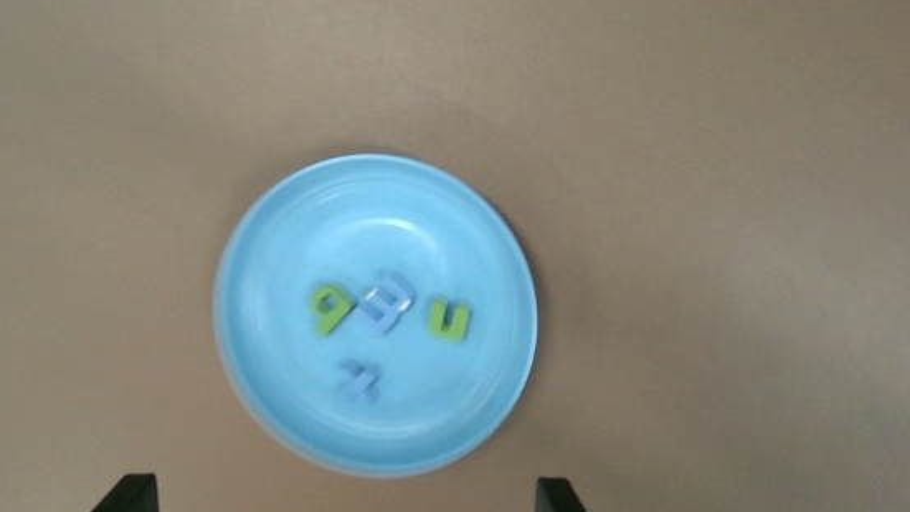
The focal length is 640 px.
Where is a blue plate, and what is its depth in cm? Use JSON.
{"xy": [375, 321], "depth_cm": 40.8}
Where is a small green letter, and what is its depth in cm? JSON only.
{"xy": [332, 304], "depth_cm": 41.3}
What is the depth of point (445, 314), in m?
0.403
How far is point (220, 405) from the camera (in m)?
0.447
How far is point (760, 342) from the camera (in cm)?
37.2
